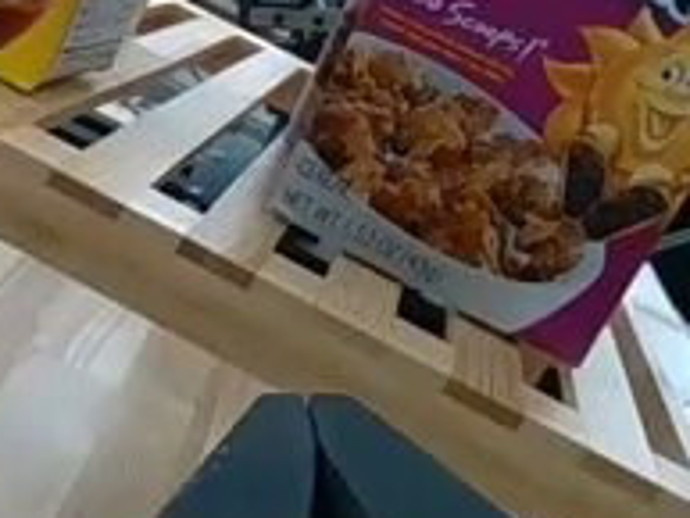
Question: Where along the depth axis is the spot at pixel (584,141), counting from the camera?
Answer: 23.3 centimetres

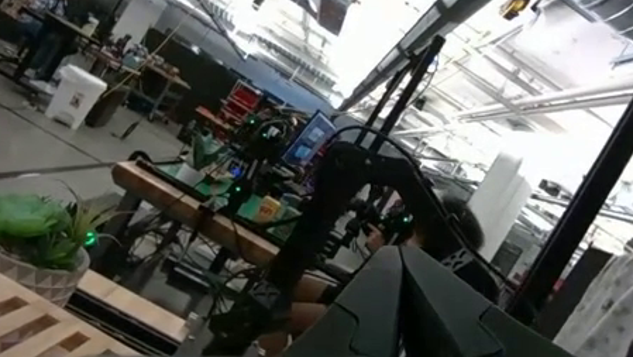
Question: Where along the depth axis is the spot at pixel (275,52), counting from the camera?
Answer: 502.1 centimetres

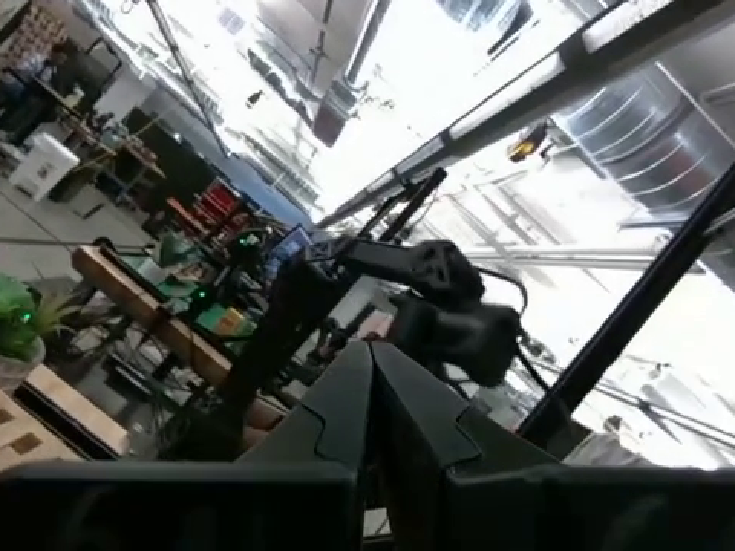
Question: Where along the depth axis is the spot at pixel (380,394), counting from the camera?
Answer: 8.9 centimetres

